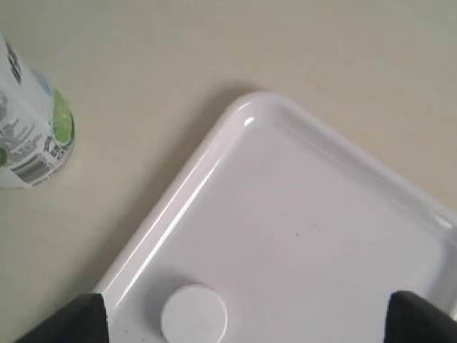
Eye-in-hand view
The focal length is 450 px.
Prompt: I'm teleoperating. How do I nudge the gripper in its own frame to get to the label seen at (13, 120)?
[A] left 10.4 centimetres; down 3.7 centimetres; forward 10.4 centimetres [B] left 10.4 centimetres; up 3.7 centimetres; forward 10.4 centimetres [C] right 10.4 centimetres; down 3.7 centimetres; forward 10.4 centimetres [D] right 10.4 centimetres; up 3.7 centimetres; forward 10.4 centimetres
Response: [B] left 10.4 centimetres; up 3.7 centimetres; forward 10.4 centimetres

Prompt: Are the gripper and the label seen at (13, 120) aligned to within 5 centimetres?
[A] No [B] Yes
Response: [A] No

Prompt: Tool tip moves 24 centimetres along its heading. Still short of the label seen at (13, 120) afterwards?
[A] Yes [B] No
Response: [B] No

